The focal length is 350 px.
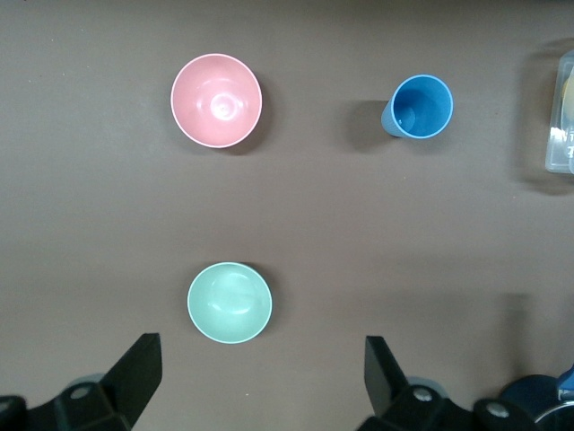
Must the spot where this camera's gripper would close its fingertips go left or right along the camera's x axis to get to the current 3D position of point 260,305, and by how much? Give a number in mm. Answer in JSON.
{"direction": "left", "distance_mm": 37}

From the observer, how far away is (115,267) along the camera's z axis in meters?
0.601

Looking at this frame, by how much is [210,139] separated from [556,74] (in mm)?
565

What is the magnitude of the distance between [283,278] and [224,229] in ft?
0.434

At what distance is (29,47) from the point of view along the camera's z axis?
0.558 meters

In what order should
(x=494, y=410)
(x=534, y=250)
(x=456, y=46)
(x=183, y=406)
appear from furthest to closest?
(x=183, y=406) → (x=534, y=250) → (x=456, y=46) → (x=494, y=410)

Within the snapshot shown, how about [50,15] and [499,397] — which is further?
[499,397]

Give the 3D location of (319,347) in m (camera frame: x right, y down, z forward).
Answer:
(0.054, 0.232, 0.614)

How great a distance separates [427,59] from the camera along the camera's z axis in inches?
21.79

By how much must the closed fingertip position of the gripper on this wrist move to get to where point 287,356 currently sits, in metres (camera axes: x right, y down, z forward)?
(0.008, 0.190, 0.454)

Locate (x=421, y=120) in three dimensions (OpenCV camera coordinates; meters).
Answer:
(0.207, -0.150, 0.539)

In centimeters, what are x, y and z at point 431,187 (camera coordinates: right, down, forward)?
(23.8, -5.0, 57.8)

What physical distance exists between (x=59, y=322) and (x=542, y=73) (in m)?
0.921

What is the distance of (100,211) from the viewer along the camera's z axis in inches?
23.20

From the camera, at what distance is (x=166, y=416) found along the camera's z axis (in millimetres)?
634

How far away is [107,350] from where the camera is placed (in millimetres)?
620

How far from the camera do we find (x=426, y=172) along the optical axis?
1.887 ft

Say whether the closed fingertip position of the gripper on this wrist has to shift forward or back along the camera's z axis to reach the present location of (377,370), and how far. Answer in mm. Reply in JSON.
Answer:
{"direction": "back", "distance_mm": 37}

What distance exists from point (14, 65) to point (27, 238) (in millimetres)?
285

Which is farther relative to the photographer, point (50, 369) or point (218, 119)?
point (50, 369)

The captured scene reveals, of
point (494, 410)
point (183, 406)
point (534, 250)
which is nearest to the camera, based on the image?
point (494, 410)

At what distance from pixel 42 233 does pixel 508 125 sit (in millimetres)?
807

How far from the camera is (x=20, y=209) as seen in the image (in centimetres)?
59.0

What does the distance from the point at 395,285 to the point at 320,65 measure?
389 mm

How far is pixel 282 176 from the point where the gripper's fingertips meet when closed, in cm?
43.4

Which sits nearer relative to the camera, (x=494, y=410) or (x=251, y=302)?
(x=494, y=410)

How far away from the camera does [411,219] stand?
0.585m
